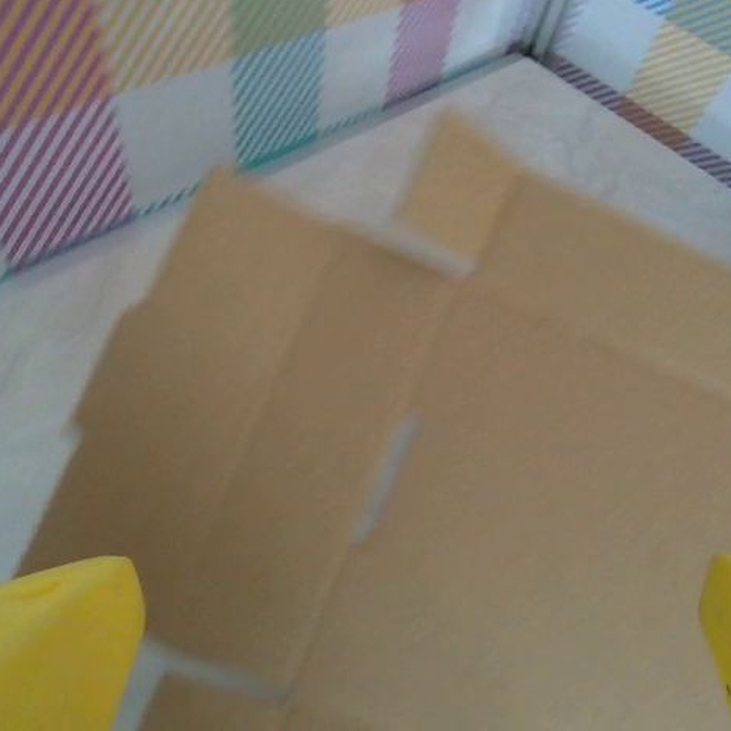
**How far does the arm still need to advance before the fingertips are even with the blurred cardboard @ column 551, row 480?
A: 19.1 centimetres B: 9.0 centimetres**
B

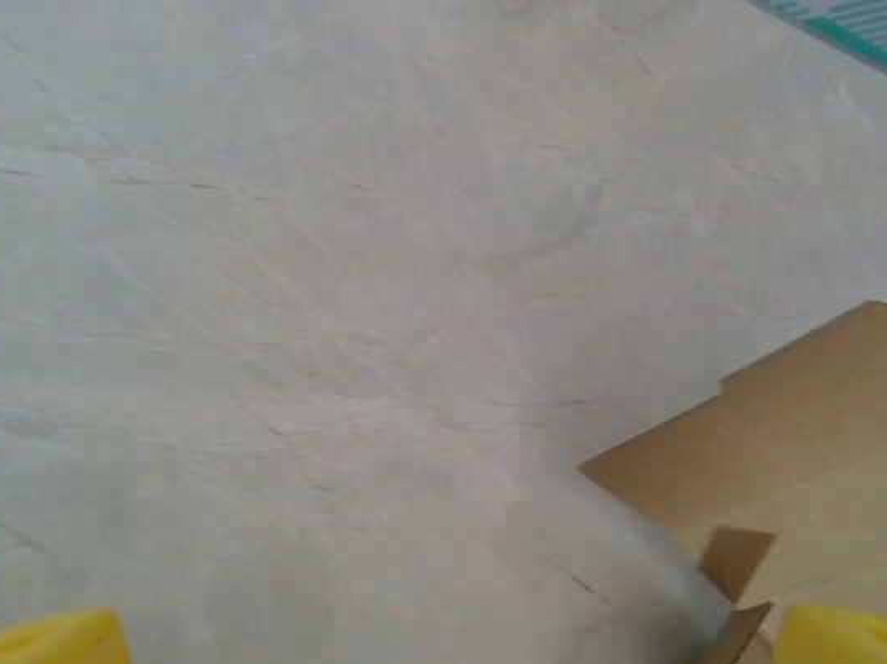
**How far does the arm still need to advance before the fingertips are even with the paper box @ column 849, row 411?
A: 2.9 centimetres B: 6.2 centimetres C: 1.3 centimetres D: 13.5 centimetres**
B

